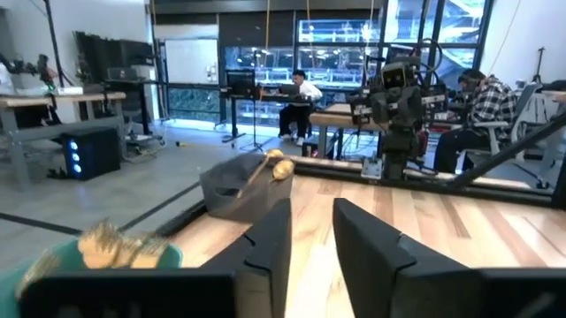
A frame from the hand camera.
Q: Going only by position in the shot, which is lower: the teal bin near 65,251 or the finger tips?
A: the teal bin near 65,251
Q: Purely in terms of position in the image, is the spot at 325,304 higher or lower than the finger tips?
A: lower
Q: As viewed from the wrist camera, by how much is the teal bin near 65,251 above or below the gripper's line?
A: down: 144 mm
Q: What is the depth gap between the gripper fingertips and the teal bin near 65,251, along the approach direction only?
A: 162 mm
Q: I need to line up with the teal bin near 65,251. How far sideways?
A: left: 253 mm
